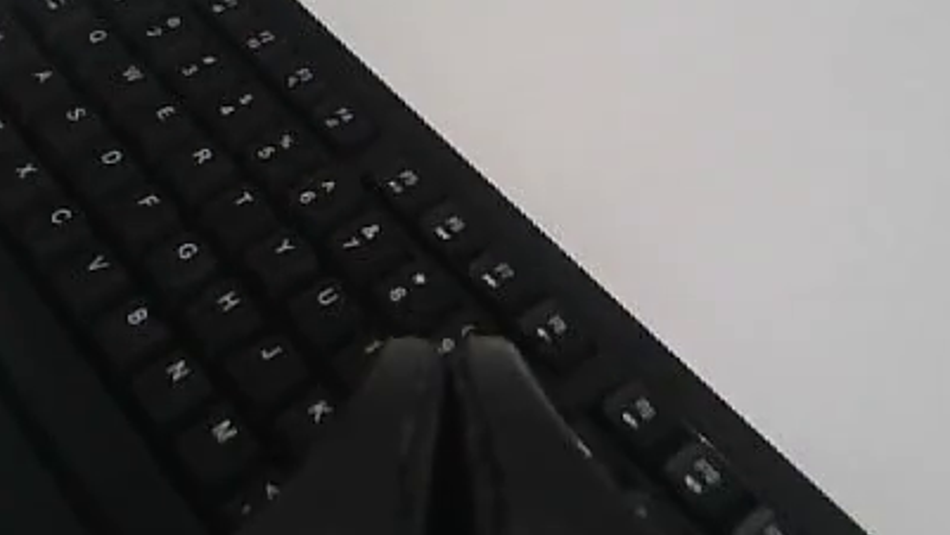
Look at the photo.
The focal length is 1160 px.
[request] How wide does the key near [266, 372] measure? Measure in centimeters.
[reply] Approximately 1.6 centimeters.
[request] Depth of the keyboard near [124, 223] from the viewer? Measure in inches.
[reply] The camera is 11.4 inches from the keyboard near [124, 223].
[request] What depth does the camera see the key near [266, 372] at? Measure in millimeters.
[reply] Depth: 264 millimeters.
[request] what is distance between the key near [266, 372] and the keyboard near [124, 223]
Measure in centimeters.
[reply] approx 5.7 centimeters
